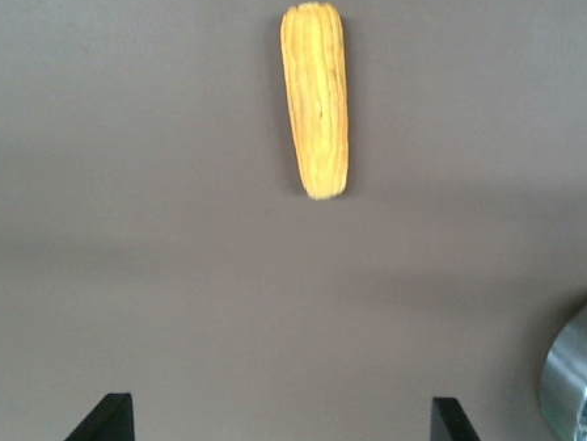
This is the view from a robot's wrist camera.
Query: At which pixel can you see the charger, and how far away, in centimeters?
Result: No charger in this image
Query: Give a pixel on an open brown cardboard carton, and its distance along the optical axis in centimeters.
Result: No open brown cardboard carton in view
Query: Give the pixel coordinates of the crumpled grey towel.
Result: Crumpled grey towel not visible
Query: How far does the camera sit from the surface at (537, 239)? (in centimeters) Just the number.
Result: 47.3
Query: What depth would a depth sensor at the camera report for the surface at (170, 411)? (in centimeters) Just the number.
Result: 54.1
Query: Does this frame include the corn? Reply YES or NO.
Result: YES
